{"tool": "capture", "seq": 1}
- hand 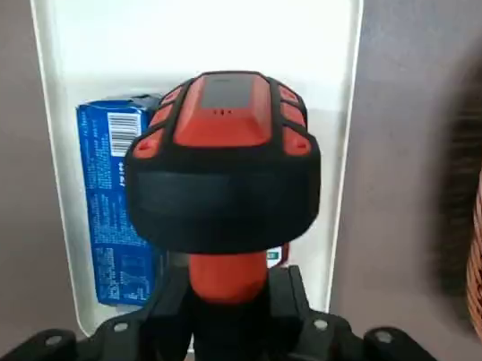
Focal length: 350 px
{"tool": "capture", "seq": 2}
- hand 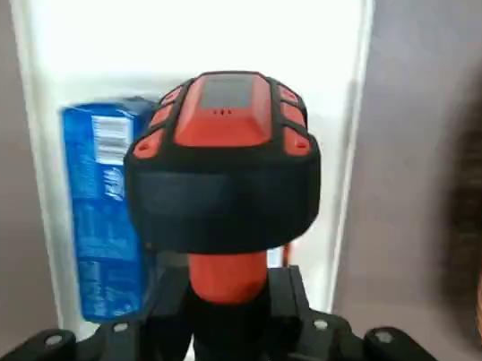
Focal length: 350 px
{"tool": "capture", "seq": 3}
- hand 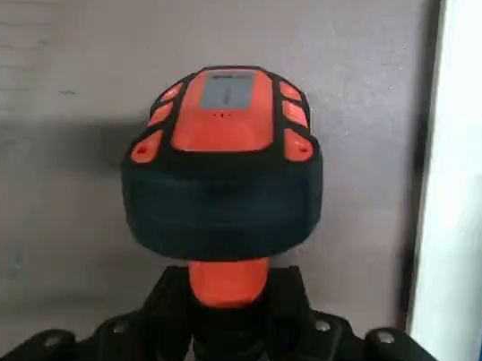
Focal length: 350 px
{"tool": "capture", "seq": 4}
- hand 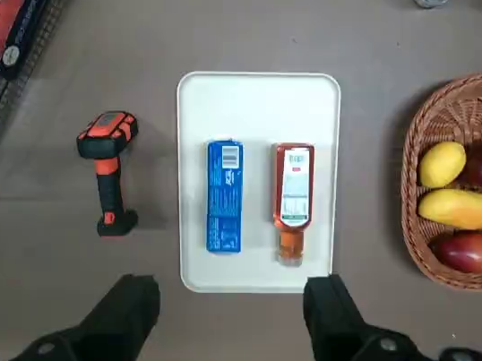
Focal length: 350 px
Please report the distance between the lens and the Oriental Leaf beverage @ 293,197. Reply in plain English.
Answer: I'd say 525 millimeters.
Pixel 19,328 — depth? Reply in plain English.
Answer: Its depth is about 646 millimeters.
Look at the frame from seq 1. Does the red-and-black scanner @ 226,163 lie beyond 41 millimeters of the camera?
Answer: yes
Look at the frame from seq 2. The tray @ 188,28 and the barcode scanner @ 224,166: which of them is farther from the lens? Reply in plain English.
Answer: That's the tray.
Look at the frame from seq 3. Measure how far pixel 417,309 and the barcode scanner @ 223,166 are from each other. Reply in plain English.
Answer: Roughly 168 millimeters in a straight line.
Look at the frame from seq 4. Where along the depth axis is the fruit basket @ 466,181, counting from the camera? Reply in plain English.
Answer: Its depth is about 553 millimeters.
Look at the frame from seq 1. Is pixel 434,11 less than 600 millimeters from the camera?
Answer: yes
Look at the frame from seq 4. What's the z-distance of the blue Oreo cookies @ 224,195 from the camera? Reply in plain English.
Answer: About 534 millimeters.
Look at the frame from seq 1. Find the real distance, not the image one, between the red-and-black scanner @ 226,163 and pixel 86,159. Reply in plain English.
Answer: Roughly 214 millimeters in a straight line.
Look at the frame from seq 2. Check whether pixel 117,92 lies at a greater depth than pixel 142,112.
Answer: yes
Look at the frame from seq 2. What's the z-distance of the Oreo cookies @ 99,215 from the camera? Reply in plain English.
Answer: 255 millimeters from the camera.
